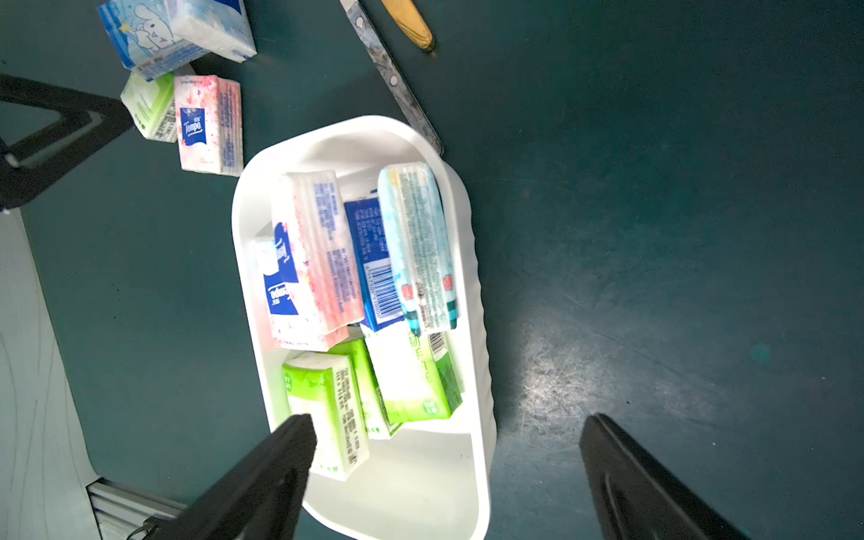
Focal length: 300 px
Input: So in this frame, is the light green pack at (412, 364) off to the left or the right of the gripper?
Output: left
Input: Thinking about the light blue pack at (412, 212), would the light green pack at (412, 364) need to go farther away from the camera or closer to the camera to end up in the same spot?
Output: closer
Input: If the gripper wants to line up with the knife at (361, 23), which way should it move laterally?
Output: left
